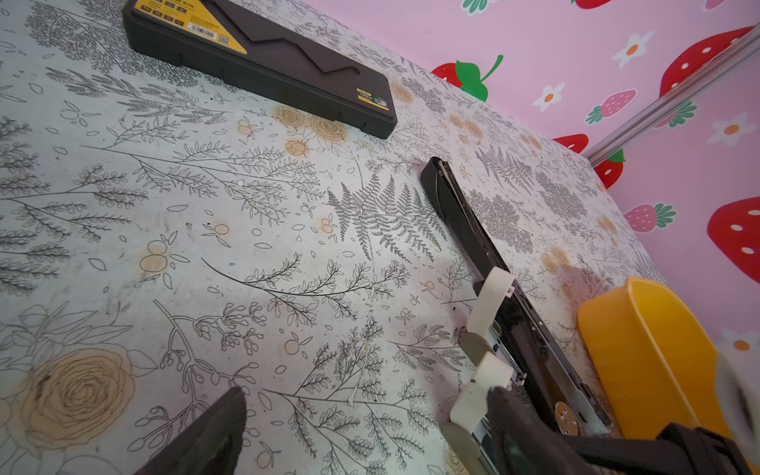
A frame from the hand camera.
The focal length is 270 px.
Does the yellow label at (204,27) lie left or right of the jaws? Left.
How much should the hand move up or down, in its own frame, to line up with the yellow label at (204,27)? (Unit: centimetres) It's 14.6 cm up.
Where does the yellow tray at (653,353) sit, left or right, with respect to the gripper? Going by the photo, right.
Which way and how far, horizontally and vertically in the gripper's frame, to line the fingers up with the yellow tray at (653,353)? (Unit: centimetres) Go 27.2 cm right and 10.7 cm down.
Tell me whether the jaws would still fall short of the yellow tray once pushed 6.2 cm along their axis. yes
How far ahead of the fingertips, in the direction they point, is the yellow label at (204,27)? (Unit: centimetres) Approx. 22.7 cm.
